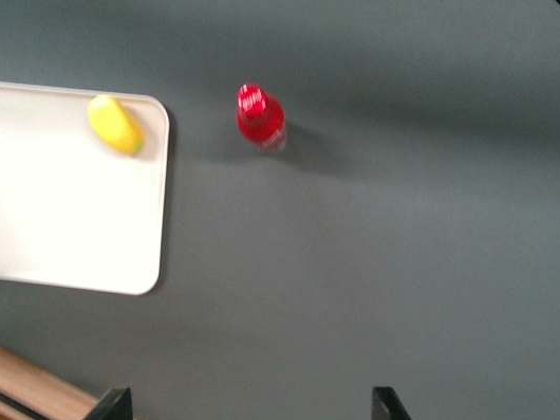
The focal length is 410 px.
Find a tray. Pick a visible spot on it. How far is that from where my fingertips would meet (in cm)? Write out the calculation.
Where the fingertips would meet: at (247, 394), depth ≈ 15.5 cm
Tray: at (49, 206), depth ≈ 57.2 cm
Forward = object depth - fingertip depth = 57.2 - 15.5 = 41.7 cm
Right of the fingertips ≈ -30.7 cm
Down from the fingertips ≈ -12.1 cm
Straight-line distance = sqrt(forward^2 + right^2 + down^2) = sqrt(41.7^2 + (-30.7)^2 + (-12.1)^2) = 53.2 cm
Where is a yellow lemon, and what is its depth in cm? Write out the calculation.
Location: (112, 122)
Edge pixels: (92, 99), (138, 152)
Size in pixels = sqrt((138 - 92)^2 + (152 - 99)^2) = 70 px
Physical size ≈ 8.5 cm
Depth = focal length * physical size / size in pixels = 410 * 8.5 / 70 = 49.8 cm
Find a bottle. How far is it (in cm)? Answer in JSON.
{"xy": [260, 116], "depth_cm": 38.4}
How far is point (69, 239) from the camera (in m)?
0.576
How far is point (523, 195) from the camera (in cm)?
54.1
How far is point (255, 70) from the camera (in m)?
0.538
